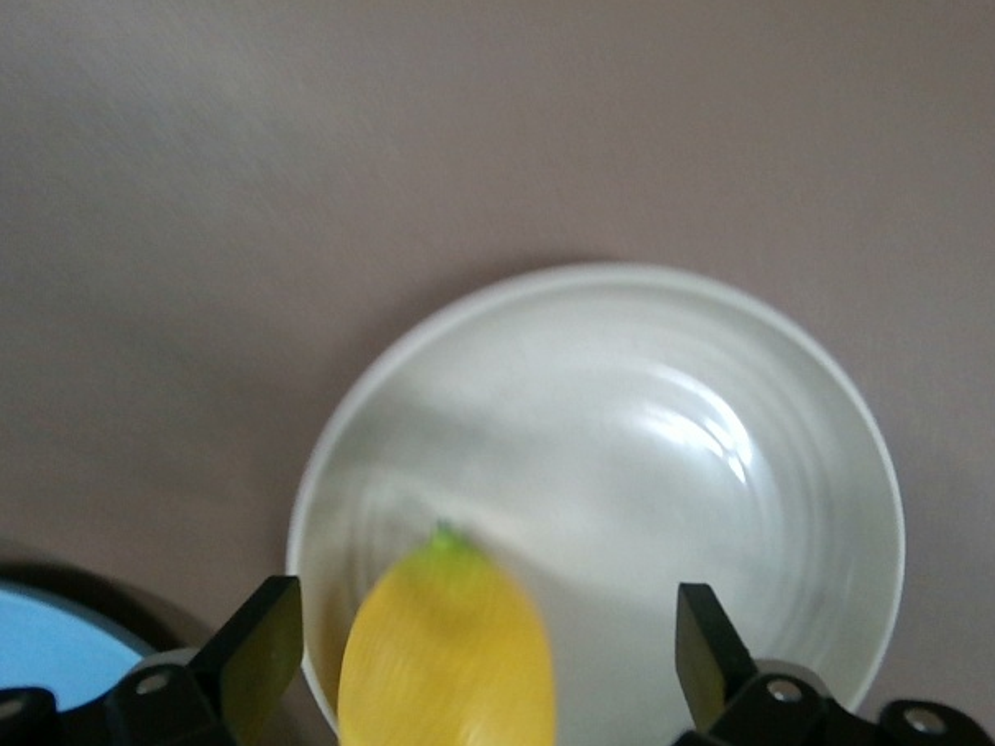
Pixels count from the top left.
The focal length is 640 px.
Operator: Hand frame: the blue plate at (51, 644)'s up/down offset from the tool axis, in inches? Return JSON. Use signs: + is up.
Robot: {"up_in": -1.2}
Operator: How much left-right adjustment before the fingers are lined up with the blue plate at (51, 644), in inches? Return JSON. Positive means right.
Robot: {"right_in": -5.8}
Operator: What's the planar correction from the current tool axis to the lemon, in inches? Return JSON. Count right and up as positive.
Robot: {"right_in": -0.5, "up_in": -0.6}
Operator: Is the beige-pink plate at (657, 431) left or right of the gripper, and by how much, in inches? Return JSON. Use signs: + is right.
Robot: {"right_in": 2.1}
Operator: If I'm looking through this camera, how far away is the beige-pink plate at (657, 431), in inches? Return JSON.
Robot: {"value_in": 8.4}
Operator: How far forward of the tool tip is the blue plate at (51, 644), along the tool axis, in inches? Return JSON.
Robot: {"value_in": 1.5}
